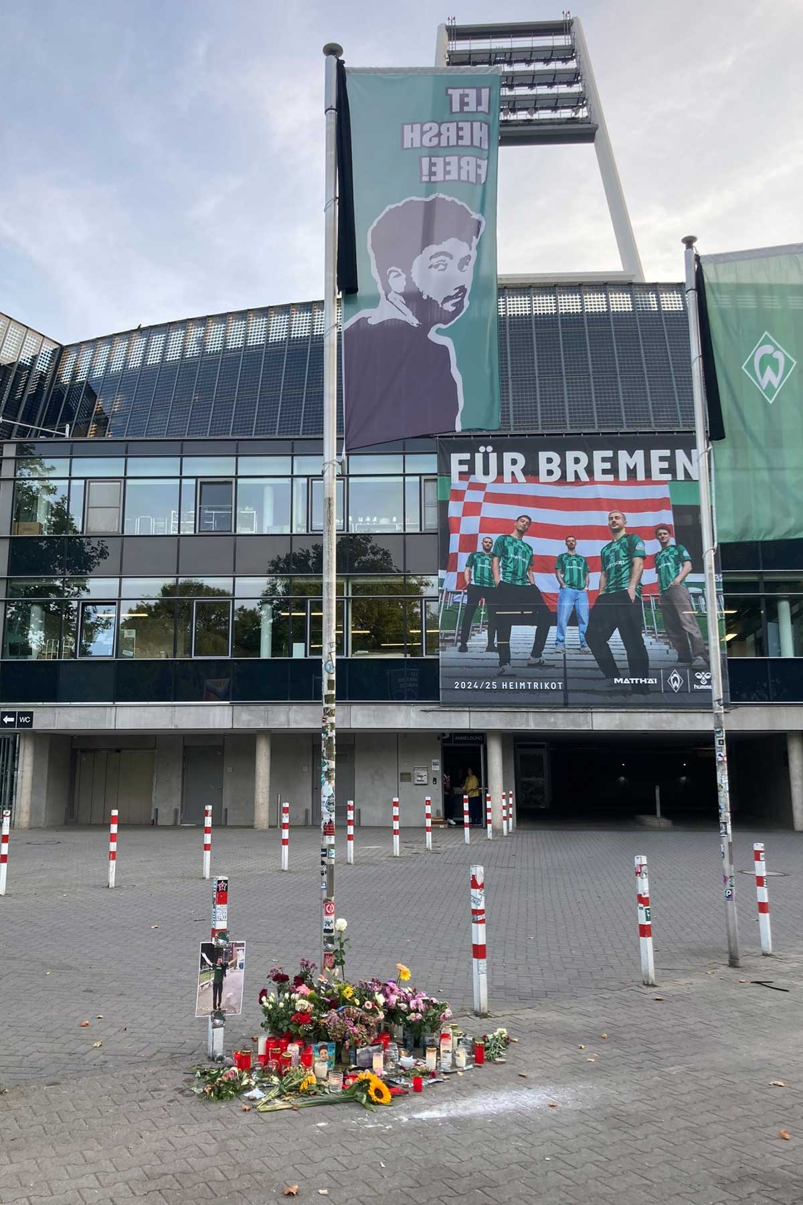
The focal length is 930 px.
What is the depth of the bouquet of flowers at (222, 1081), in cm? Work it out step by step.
Edge pixels: (191, 1085), (254, 1083)
Real size ≈ 37.8 cm
Size in the image = √((254 − 191)² + (1085 − 1083)²) = 63 px
Distance from the camera = focal length × real size / size in the image = 930 × 37.8 / 63 = 558.0 cm
